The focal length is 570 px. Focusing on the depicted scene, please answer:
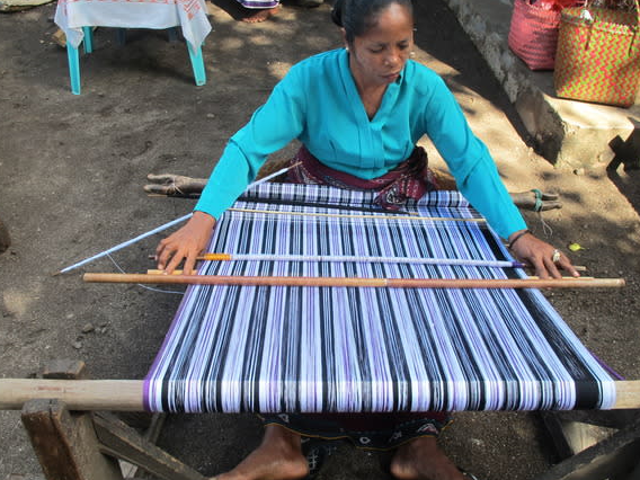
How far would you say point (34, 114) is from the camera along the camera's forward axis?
4396 millimetres

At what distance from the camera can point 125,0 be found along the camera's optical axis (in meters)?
4.38

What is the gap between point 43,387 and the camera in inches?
50.6

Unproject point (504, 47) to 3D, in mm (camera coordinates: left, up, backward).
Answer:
(-1469, 1532, -4548)

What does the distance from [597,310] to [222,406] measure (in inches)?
80.5

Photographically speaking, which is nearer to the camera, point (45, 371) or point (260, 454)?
point (45, 371)

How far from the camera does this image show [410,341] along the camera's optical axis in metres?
1.50

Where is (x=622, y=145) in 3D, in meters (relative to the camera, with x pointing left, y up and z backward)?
(-1.90, 0.59, -3.57)

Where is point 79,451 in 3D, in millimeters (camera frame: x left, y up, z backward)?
(537, -472, -1288)

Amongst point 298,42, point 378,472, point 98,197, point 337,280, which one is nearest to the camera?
point 337,280

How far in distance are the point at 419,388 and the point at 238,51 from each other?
4777 mm

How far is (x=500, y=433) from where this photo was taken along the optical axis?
216 centimetres

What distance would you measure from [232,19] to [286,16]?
589mm

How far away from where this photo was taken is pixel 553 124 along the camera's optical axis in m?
3.69

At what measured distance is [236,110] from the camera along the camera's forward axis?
14.7ft

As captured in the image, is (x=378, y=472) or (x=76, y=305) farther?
(x=76, y=305)

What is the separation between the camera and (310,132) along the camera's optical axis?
7.01ft

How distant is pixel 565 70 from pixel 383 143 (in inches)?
85.5

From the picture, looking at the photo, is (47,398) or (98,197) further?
(98,197)

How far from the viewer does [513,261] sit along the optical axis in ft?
6.16

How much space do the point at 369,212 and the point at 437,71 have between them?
333 centimetres

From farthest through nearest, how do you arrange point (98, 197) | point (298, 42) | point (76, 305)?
point (298, 42)
point (98, 197)
point (76, 305)

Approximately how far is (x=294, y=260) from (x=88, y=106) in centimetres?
337
